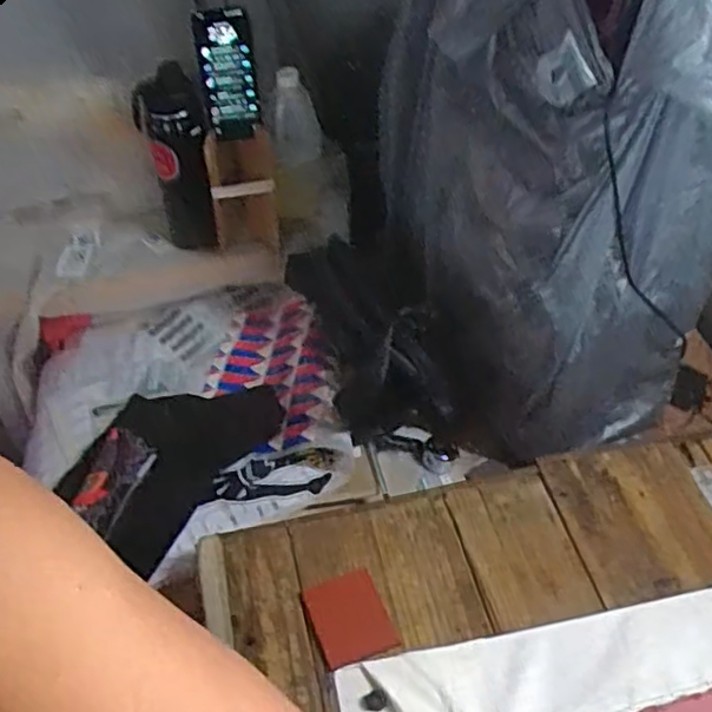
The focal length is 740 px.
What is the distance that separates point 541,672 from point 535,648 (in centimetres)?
1.9

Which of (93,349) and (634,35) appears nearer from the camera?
(634,35)

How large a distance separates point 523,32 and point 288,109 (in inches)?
21.44

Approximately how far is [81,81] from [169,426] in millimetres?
514

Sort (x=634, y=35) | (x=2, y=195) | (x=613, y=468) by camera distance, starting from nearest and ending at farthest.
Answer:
(x=634, y=35) < (x=613, y=468) < (x=2, y=195)

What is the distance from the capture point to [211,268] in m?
1.204

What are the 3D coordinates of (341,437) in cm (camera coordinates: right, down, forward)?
(-1.9, 10.5, 94.9)

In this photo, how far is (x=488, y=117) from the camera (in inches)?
32.42

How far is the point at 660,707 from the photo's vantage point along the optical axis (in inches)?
21.61

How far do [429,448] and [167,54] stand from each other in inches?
25.20

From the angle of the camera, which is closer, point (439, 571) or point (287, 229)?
point (439, 571)

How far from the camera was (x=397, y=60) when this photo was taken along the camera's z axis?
0.898 m

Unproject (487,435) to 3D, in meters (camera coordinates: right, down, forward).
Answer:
(0.177, 0.107, 1.001)

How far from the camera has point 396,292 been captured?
1.071m

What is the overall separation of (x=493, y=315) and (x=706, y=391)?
1.312 feet

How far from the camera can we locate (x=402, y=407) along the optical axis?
0.967m

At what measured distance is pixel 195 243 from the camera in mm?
1178

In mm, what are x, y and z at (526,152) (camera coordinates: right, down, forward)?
(177, -211, 771)

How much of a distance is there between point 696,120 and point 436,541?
50.6cm

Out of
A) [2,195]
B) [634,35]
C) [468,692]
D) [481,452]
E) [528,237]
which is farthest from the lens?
[2,195]

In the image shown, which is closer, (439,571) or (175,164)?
(439,571)

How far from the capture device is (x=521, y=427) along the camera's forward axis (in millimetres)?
981

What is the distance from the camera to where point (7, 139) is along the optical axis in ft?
3.658
